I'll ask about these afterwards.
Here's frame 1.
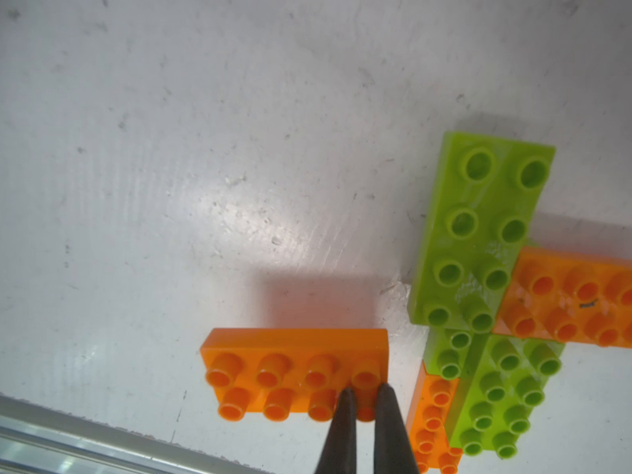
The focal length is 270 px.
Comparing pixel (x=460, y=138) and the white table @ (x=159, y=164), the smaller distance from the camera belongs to pixel (x=460, y=138).
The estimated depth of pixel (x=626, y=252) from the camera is 10.5 centimetres.
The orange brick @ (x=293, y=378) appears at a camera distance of 9.5 centimetres.
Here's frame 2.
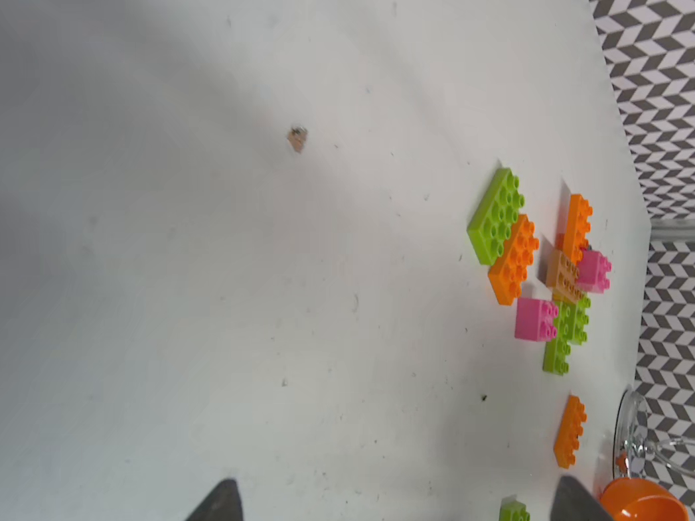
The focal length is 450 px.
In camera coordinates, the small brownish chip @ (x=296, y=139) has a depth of 18.6 centimetres.
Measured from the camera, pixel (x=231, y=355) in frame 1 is 9.4 centimetres away.
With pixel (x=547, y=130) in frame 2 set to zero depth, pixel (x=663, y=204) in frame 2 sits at 39.2 centimetres.
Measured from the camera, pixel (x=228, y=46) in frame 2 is 16.1 centimetres away.
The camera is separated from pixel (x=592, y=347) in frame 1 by 12.2 centimetres.
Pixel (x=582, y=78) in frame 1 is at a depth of 8.5 centimetres.
